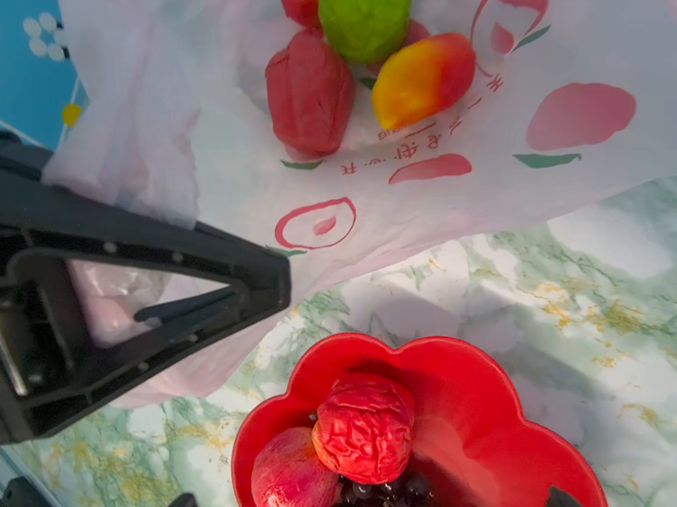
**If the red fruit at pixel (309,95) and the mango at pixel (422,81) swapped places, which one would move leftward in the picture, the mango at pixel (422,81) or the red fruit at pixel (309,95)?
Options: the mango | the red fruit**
the mango

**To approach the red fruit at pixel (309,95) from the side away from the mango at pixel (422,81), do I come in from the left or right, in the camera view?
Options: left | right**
left

